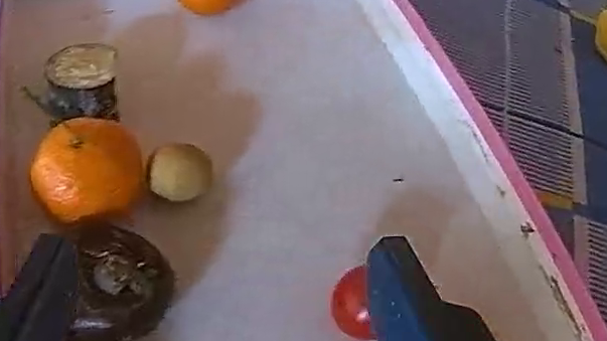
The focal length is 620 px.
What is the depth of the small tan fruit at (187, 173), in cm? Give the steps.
True size ~ 2.4 cm
Edges: (147, 173), (213, 173)
Size in pixels = 213 - 147 = 66 px
Depth = focal length * true size / size in pixels = 620 * 2.4 / 66 = 22.5 cm
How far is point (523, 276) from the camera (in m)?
0.206
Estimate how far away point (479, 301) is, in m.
0.204
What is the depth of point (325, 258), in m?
0.218
